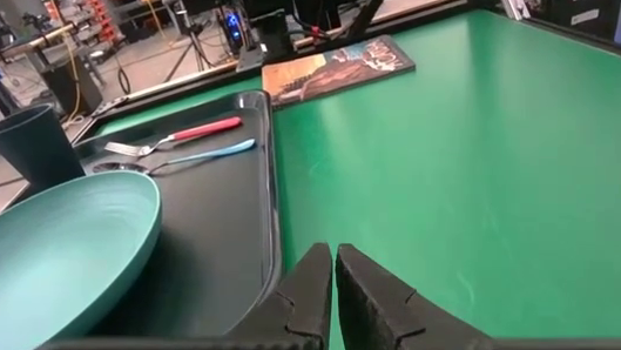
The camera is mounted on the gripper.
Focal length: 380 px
Input: How far off is the fork located at (188, 133) from whoever took this picture in mm?
Output: The camera is 538 mm from the fork located at (188, 133).
Input: I need to know if the spoon located at (183, 157) is closer than 670 mm to the camera.
Output: Yes.
Input: Checking: how far is the cup located at (33, 146) from the fork located at (188, 133) in mm?
Output: It comes to 187 mm.
Input: Camera distance of the cup located at (33, 146) in mm?
Output: The camera is 448 mm from the cup located at (33, 146).
Input: What's the distance between the spoon located at (183, 157) and the plate located at (31, 266) in mm?
Output: approx 203 mm
Input: The plate located at (31, 266) is how far from the camera in mm?
Output: It's about 346 mm away.
